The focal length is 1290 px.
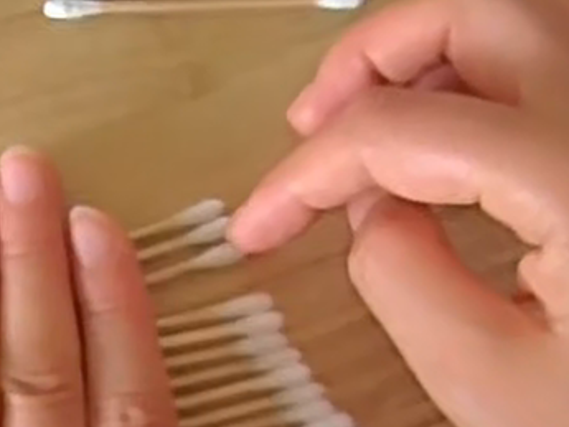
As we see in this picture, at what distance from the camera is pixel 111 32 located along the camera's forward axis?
0.29 meters

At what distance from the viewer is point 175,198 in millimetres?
286

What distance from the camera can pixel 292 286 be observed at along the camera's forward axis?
0.29 meters

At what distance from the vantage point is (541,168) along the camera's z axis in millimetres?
231

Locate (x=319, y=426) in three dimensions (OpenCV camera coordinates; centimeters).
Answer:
(0.7, 4.6, 27.9)

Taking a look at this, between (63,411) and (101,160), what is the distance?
0.194 ft

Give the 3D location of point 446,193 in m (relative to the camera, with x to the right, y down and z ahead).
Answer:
(0.030, -0.004, 0.243)

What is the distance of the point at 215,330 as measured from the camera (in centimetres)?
28.0

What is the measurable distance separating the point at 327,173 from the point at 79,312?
0.195ft

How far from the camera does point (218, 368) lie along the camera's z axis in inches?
10.96

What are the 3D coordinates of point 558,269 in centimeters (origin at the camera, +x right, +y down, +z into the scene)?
(4.7, 1.0, 23.0)

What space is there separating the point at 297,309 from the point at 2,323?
2.60 inches

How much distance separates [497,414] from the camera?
23.6cm

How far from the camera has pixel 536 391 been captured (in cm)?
23.3

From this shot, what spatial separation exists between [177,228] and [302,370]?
4.1 cm

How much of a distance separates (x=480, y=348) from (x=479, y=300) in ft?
0.03

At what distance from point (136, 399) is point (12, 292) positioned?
3.4cm

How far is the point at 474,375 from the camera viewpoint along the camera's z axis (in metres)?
0.24
